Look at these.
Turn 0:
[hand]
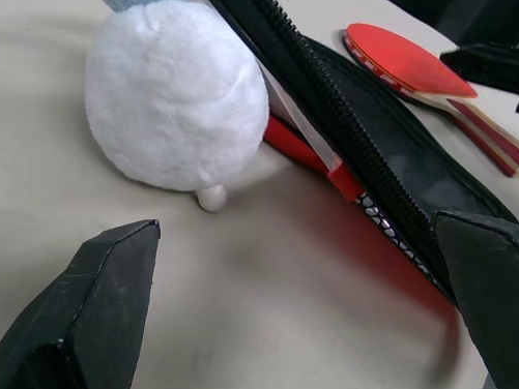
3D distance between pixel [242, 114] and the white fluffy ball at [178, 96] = 2.3 centimetres.
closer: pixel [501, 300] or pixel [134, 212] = Pixel [501, 300].
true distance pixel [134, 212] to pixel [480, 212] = 19.7 centimetres.
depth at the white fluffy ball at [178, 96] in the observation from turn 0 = 12.6 centimetres.
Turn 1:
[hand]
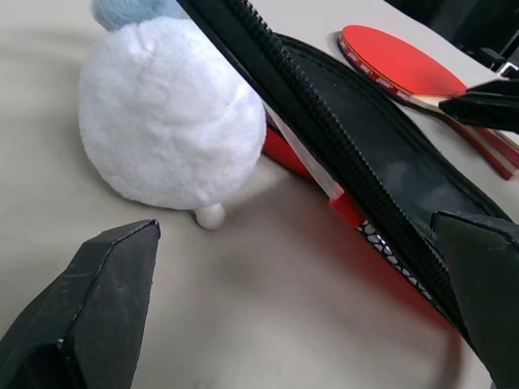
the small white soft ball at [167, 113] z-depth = 12.5 centimetres.
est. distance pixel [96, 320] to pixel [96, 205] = 8.8 centimetres.
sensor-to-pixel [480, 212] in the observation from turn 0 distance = 23.8 centimetres.
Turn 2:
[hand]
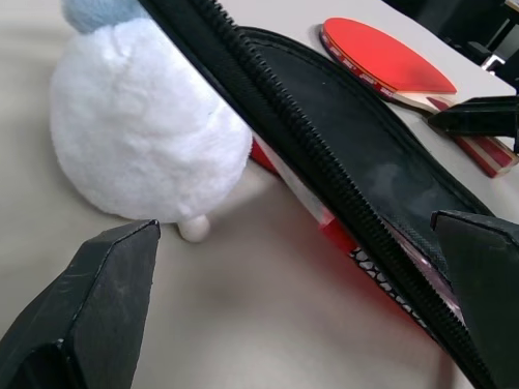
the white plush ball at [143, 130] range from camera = 11.7 centimetres.
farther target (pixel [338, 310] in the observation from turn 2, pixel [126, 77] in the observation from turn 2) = Pixel [338, 310] in the observation from turn 2.
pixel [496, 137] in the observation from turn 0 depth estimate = 32.8 centimetres.
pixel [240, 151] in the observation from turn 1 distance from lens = 14.0 centimetres.
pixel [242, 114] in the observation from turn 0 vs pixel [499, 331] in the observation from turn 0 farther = Pixel [242, 114] in the observation from turn 0.
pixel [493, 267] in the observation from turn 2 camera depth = 7.9 centimetres.
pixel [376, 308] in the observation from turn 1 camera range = 16.4 centimetres.
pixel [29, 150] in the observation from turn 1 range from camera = 15.2 centimetres.
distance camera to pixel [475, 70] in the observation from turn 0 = 30.6 centimetres.
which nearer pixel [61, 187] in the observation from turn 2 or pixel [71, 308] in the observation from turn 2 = Pixel [71, 308] in the observation from turn 2.
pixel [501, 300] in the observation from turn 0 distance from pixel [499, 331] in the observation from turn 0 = 0.6 centimetres.
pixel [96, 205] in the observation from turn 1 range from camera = 14.7 centimetres.
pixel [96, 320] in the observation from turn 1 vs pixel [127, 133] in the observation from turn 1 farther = Pixel [127, 133] in the observation from turn 1.
